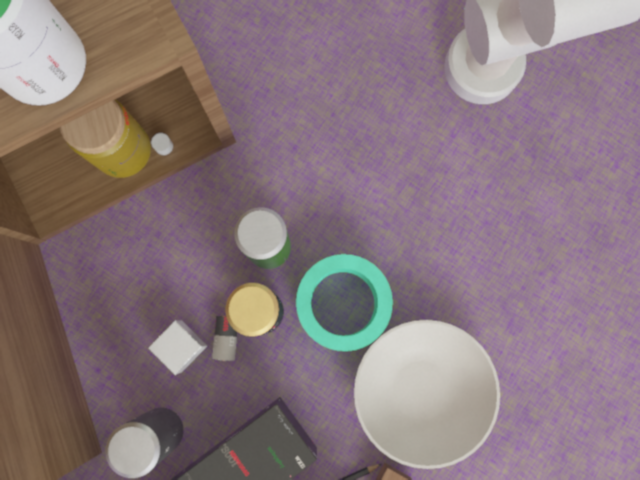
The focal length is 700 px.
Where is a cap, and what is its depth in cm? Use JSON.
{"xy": [162, 144], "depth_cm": 81.8}
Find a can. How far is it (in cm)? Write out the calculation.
Position in the image: (254, 310)
Edges: (255, 283), (255, 335)
Span in pixels = 335 - 283 = 52 px
Real span ~ 5.2 cm
Distance from the camera = focal length * real span / span in pixels = 700 * 5.2 / 52 = 70.0 cm
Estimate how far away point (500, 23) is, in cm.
69.3
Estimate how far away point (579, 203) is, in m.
0.849
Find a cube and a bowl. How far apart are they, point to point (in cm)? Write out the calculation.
Cube: pixel (177, 346), depth ~ 78.3 cm
Bowl: pixel (427, 394), depth ~ 81.6 cm
Offset across the image ~ 29.2 cm
Depth offset = 81.6 - 78.3 = 3.3 cm
Distance = sqrt(offset across the image**2 + depth offset**2) = sqrt(29.2**2 + 3.3**2) = 29.4 cm
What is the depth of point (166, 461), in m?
0.809
